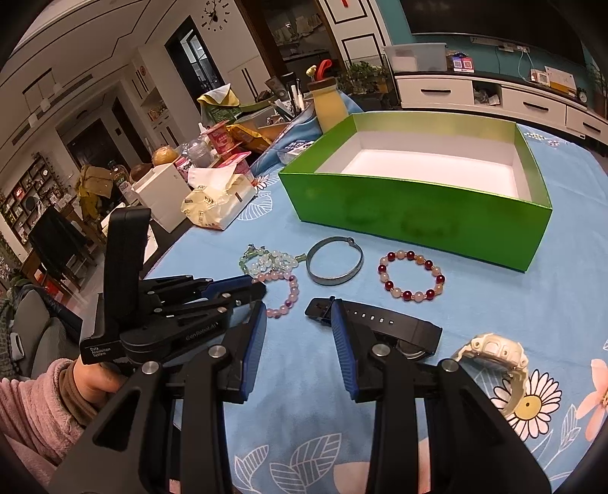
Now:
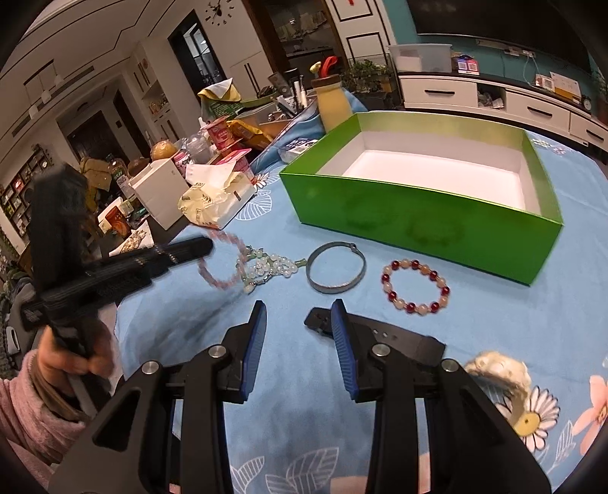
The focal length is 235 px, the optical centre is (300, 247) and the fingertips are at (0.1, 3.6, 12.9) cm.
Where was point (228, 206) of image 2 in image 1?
[229, 207]
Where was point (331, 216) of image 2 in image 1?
[330, 213]
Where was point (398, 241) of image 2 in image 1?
[394, 234]
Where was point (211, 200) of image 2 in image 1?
[214, 201]
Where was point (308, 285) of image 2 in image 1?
[308, 278]
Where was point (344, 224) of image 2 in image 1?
[342, 220]
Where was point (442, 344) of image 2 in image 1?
[438, 328]
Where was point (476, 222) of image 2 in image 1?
[470, 212]
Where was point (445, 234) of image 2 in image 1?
[440, 225]
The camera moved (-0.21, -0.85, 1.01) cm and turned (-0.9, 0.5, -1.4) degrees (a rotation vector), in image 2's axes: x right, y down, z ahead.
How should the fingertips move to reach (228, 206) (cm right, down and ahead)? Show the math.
Match in image 1: (229, 207)
Lens distortion: small
Without the rotation = (229, 207) rotated by (0.9, -0.5, 1.4) degrees = (228, 201)
Shift in y = 201 - 206 = -5 px, too small to triangulate
Depth ≈ 34.8 cm
Right of the camera ≈ -11.3 cm
Down from the camera ≈ -6.3 cm
Offset = (right, down, depth) - fingertips = (-11.3, -6.3, 34.8) - (0.1, 3.6, 12.9) = (-11.4, -9.9, 21.9) cm
Is that point where the fingertips would close? no
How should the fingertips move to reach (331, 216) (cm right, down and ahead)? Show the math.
Match in image 1: (330, 213)
Lens distortion: small
Without the rotation = (330, 213) rotated by (0.9, -0.5, 1.4) degrees = (329, 210)
Shift in y = 210 - 216 = -6 px, too small to triangulate
Depth ≈ 24.6 cm
Right of the camera = (x - centre x) * depth / focal length = (331 - 300) * 24.6 / 235 = 3.2 cm
Down from the camera = (y - centre y) * depth / focal length = (216 - 247) * 24.6 / 235 = -3.2 cm
Offset = (right, down, depth) - fingertips = (3.2, -3.2, 24.6) - (0.1, 3.6, 12.9) = (3.1, -6.8, 11.7) cm
Is that point where the fingertips would close? no
